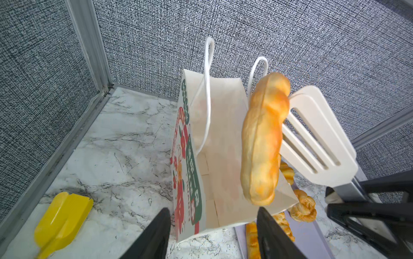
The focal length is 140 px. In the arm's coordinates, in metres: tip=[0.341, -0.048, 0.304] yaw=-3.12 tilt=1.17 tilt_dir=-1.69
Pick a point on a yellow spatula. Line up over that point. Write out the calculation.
Yellow spatula: pixel (62, 217)
Going straight down, the gripper lands at: (170, 246)
Error right in the image ~ -0.211 m
Error up in the image ~ 0.041 m
Image right, in the arm's axes = (cos(yaw), sin(yaw)) = (cos(-3.12), sin(-3.12)) = (-1.000, -0.022)
Image up, in the arm's axes = (-sin(yaw), cos(yaw)) = (0.022, -1.000)
Move = error right * image right + error up * image up = -0.211 * (-1.000, -0.022) + 0.041 * (0.022, -1.000) = (0.212, -0.036) m
Goal = tip + move = (0.341, -0.048) + (0.212, -0.036) = (0.553, -0.084) m
Distance to move = sqrt(0.212**2 + (-0.036)**2) = 0.215 m
Already lined up (within 0.02 m)? 0.215 >= 0.02, so no
